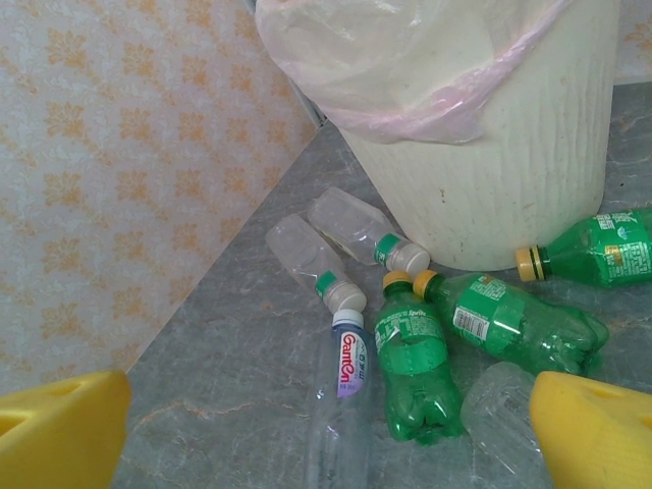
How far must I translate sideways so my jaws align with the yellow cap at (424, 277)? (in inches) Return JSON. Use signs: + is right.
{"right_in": 4}

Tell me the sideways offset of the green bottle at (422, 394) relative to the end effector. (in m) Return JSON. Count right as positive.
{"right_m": 0.07}

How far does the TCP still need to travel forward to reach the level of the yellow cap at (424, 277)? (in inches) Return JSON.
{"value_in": 10}

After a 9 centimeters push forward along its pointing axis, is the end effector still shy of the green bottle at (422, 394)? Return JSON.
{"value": true}

